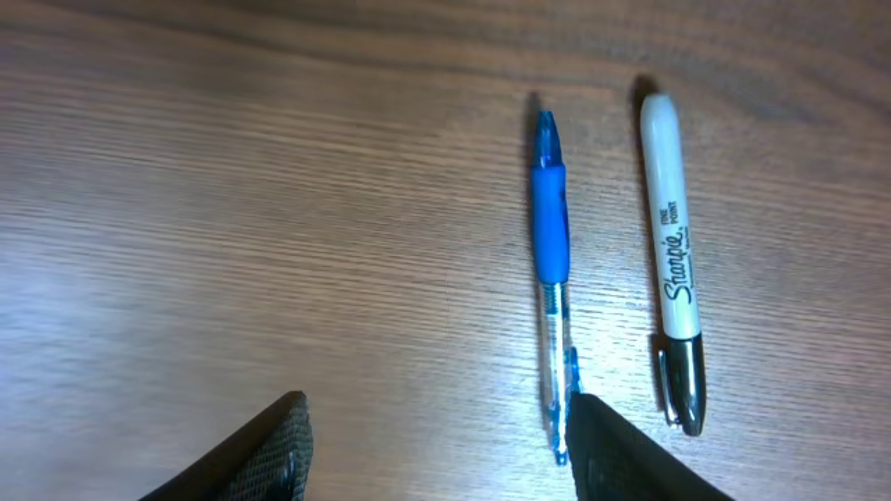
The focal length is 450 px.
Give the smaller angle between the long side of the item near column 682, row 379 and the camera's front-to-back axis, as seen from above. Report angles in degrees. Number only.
13
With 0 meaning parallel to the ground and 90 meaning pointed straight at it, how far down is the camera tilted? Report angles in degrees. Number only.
69
